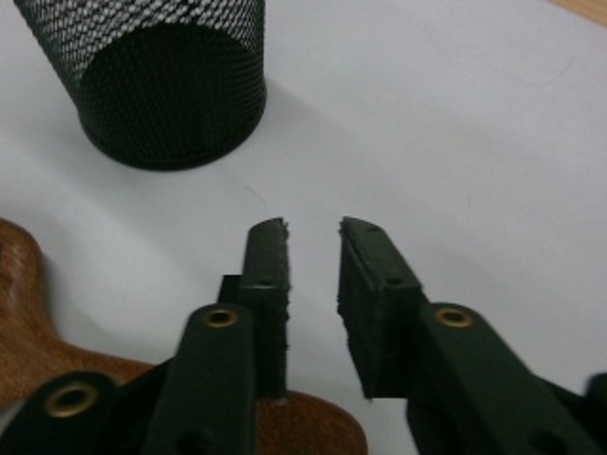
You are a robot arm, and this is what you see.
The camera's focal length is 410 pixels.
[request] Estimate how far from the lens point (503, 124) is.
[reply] 19.1 cm.
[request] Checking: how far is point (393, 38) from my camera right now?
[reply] 21.1 cm.
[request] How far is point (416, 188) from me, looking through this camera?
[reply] 17.2 cm.
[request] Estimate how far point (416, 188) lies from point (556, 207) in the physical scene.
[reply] 5.8 cm.
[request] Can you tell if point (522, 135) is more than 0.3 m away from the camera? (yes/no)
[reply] No.
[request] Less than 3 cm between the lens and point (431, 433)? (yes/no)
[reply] No.
